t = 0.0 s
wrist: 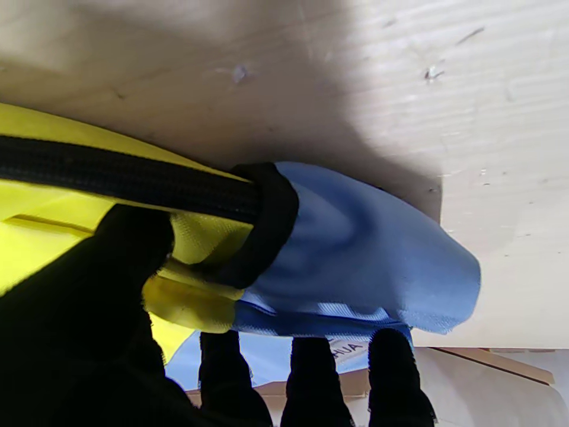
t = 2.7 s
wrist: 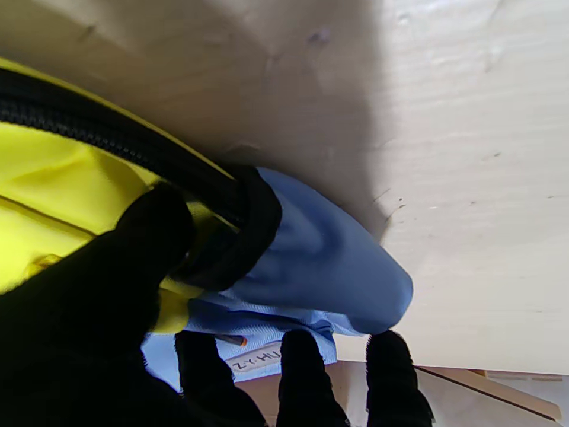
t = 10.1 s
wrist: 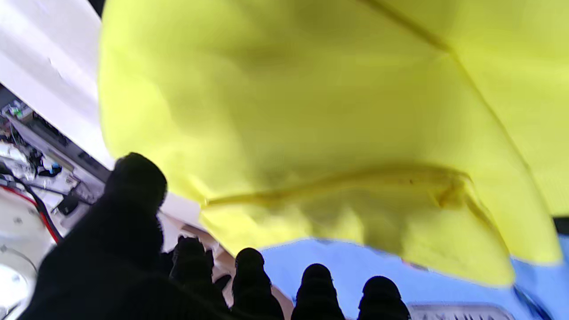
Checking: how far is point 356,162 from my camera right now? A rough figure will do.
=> Approximately 124 millimetres
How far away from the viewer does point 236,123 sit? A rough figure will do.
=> Approximately 141 millimetres
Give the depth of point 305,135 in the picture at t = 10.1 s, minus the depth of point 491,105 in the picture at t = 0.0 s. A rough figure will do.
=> 36 millimetres
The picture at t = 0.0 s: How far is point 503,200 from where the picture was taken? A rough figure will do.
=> Approximately 138 millimetres
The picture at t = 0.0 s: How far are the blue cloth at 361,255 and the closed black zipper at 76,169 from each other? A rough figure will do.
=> Approximately 84 millimetres
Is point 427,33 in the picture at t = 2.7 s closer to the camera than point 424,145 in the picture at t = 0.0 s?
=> Yep
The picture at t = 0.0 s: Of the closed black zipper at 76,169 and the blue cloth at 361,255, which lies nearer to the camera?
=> The closed black zipper
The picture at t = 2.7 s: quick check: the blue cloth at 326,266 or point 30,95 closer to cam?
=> Point 30,95
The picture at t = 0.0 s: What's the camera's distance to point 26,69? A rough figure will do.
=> Approximately 90 millimetres
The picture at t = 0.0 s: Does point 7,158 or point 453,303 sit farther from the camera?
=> Point 453,303
